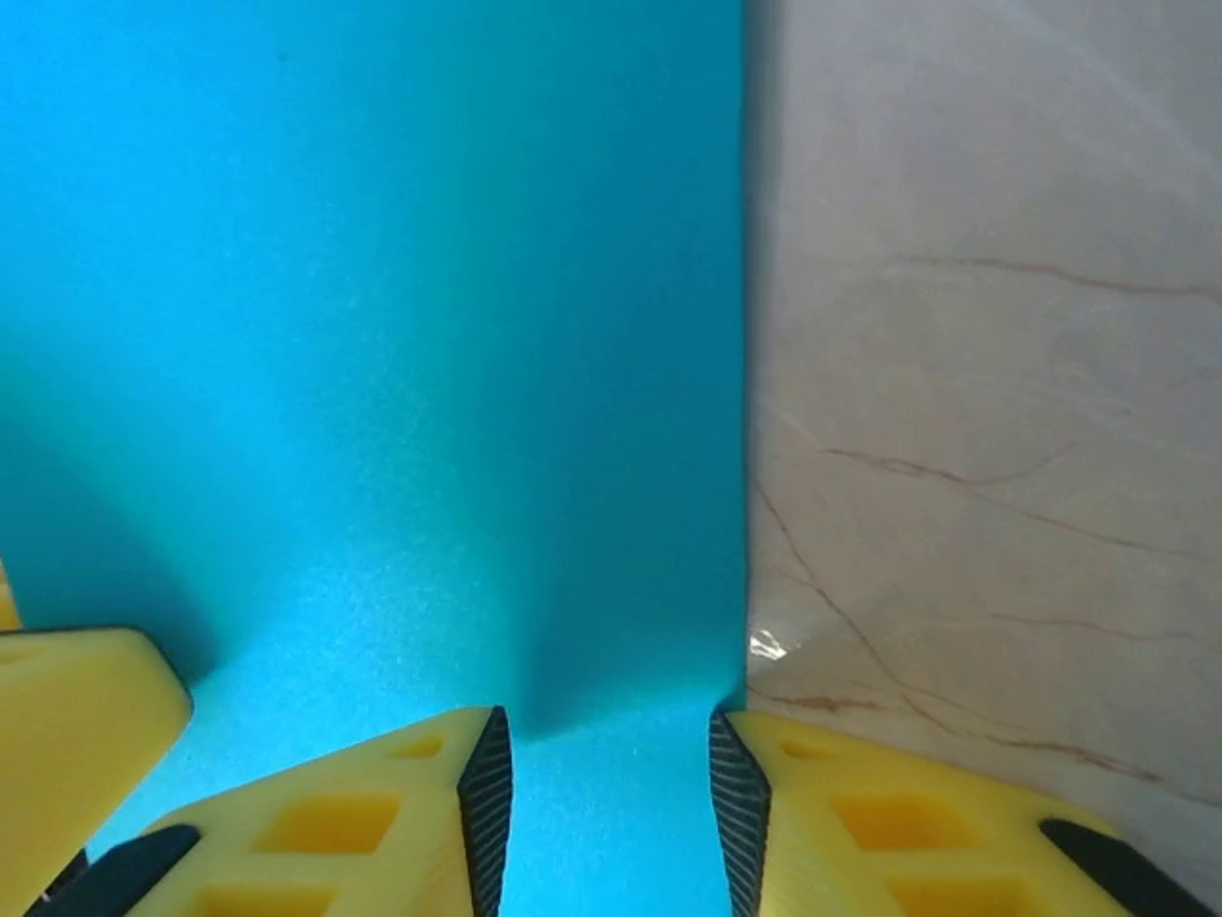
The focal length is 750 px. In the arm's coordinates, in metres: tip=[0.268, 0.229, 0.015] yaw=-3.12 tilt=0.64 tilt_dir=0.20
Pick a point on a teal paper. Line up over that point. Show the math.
Teal paper: pixel (371, 281)
Where the gripper would land: (620, 737)
Error right in the image ~ -0.030 m
Error up in the image ~ 0.054 m
Image right, in the arm's axes = (cos(yaw), sin(yaw)) = (cos(-3.12), sin(-3.12)) = (-1.000, -0.022)
Image up, in the arm's axes = (-sin(yaw), cos(yaw)) = (0.022, -1.000)
Move = error right * image right + error up * image up = -0.030 * (-1.000, -0.022) + 0.054 * (0.022, -1.000) = (0.031, -0.053) m
Target = tip + move = (0.268, 0.229) + (0.031, -0.053) = (0.299, 0.176) m
Length of the move = sqrt(0.031**2 + (-0.053)**2) = 0.061 m
Lined up already (within 0.02 m)? 0.061 >= 0.02, so no
